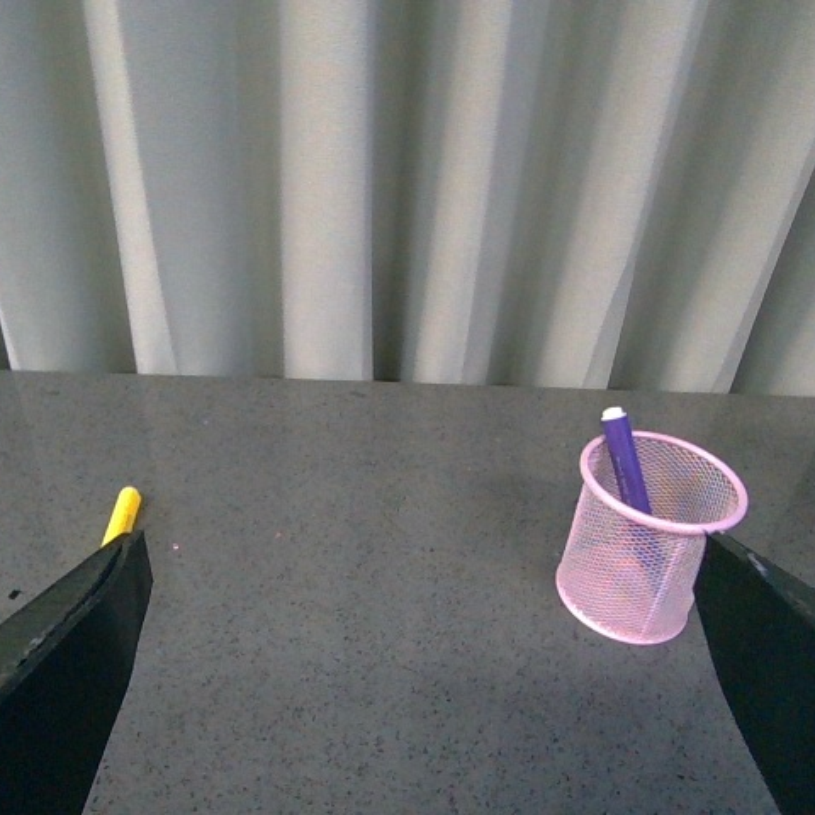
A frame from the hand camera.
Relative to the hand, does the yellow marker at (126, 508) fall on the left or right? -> left
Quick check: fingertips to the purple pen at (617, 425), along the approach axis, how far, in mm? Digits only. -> 257
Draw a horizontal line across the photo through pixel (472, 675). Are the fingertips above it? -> yes
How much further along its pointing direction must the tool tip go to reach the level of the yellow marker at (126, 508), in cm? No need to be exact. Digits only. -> 30
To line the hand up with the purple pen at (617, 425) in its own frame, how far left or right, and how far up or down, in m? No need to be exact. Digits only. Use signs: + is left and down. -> (-0.14, 0.13)
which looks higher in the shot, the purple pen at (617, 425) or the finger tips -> the purple pen at (617, 425)
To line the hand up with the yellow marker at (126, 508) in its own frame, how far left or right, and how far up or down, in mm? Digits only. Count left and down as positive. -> (167, 221)
